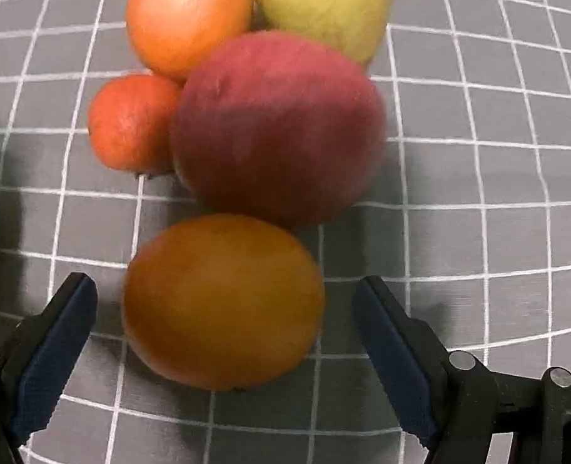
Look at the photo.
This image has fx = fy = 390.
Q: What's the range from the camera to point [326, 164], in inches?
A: 4.3
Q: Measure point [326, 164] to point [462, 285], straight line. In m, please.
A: 0.098
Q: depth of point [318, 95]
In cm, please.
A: 10.3
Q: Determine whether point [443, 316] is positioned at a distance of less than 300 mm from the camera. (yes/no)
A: Yes
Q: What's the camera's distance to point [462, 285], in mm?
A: 162
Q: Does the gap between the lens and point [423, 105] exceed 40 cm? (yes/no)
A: No
